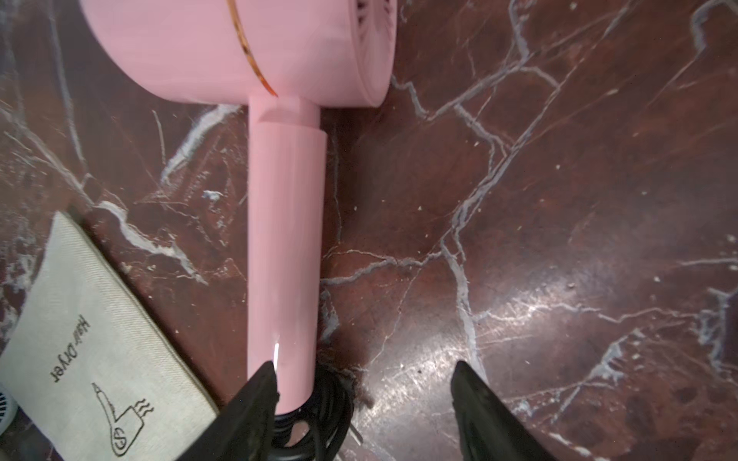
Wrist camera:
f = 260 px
If the beige drawstring pouch located at (96, 377) were nudged slightly to the left from the camera's view, would the beige drawstring pouch located at (96, 377) and the pale pink hair dryer located at (236, 52) end up closer together or further apart?
further apart

Should an alarm that triggers when the pale pink hair dryer located at (236, 52) is right of the gripper in the camera view stay silent?
yes

To push the beige drawstring pouch located at (96, 377) out of the shot without it ever being centred, should the camera turn right or left?
right

